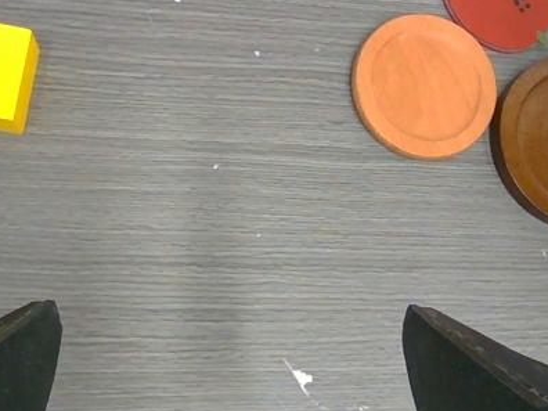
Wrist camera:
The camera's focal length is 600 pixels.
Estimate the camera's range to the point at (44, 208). Roughly 31.8 centimetres.
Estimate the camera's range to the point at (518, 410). Roughly 8.9 centimetres.
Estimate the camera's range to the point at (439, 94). Roughly 36.8 centimetres.
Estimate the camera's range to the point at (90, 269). Roughly 31.7 centimetres.
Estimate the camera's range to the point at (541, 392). Roughly 8.9 centimetres.
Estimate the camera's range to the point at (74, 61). Roughly 33.6 centimetres.
